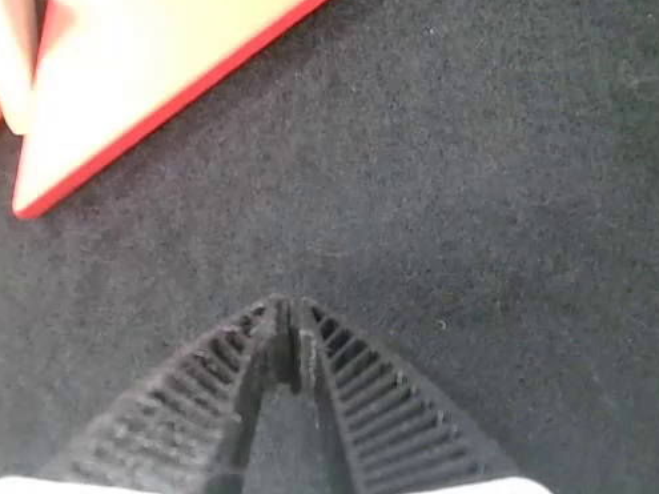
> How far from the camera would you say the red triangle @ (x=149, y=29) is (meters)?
0.137 meters
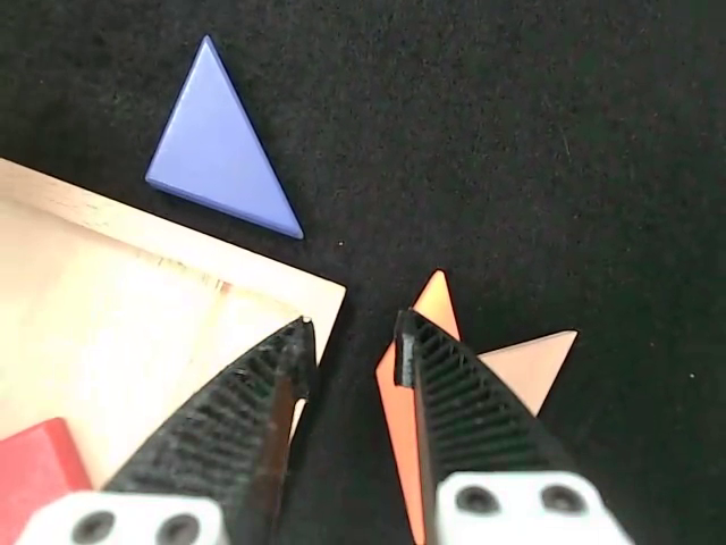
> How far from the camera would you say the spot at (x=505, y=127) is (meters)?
0.163 meters
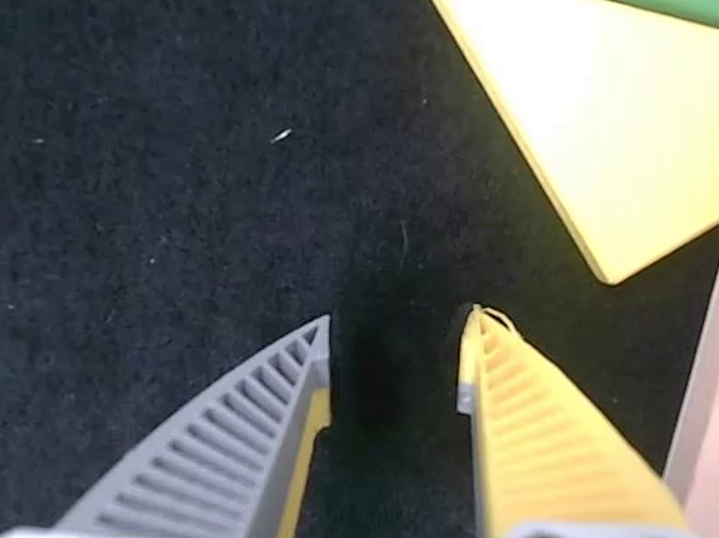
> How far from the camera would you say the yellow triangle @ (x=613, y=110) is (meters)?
0.116 meters
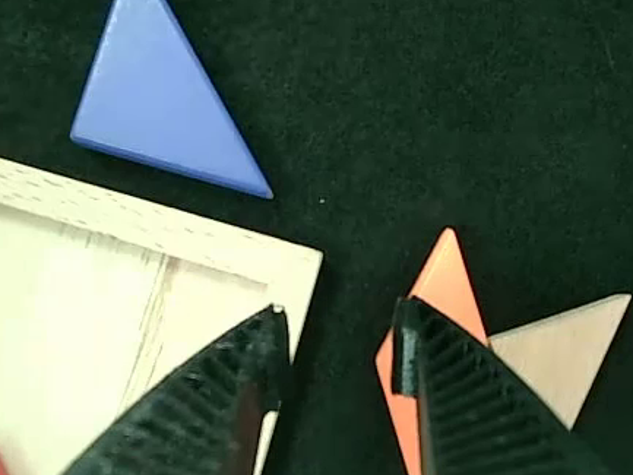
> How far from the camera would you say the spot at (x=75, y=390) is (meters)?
0.153 meters
